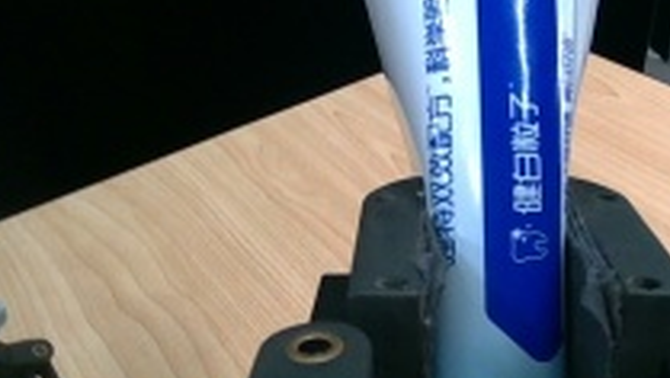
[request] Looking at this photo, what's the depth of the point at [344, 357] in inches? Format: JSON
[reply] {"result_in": 2.6}
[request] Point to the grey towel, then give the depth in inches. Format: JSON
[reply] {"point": null, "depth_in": null}
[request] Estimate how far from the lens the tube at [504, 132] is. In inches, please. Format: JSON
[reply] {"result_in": 3.1}
